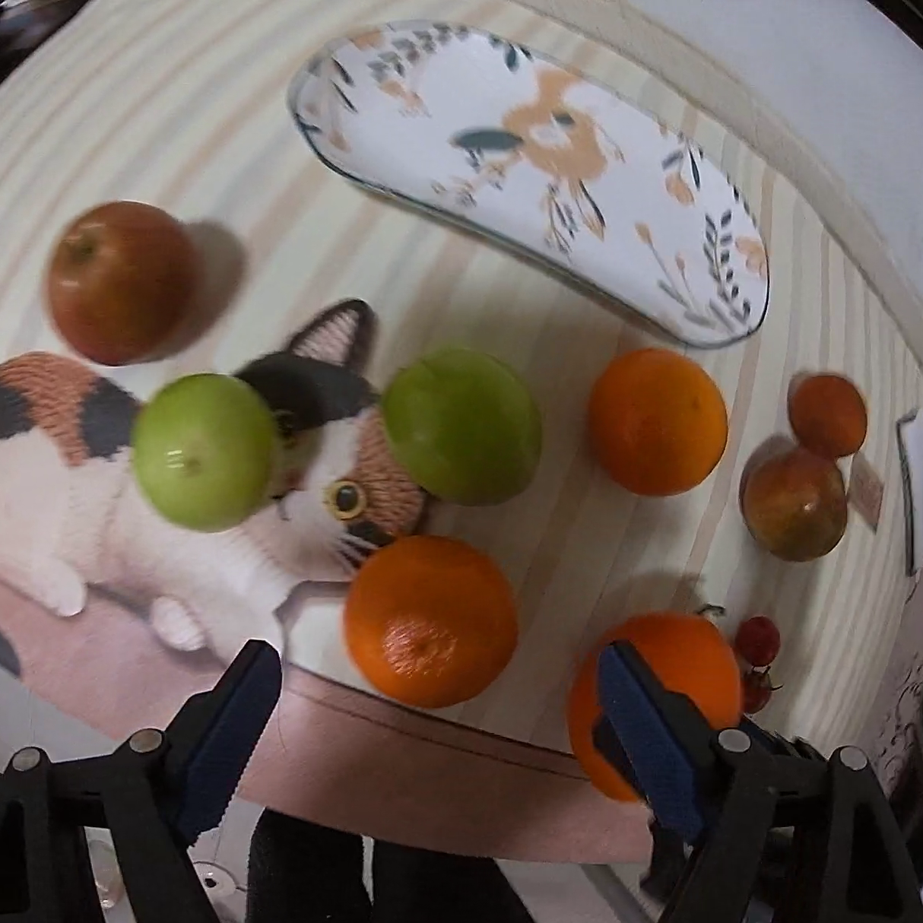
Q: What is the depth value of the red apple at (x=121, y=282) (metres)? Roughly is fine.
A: 0.12 metres
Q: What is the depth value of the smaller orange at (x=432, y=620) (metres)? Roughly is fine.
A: 0.16 metres
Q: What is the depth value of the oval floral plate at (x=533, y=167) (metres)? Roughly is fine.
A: 0.20 metres
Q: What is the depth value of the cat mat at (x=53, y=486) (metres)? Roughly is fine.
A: 0.16 metres
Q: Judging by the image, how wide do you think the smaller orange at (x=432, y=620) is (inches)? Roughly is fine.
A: 3 inches
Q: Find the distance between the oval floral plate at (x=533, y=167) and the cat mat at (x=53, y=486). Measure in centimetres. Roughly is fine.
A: 29 centimetres
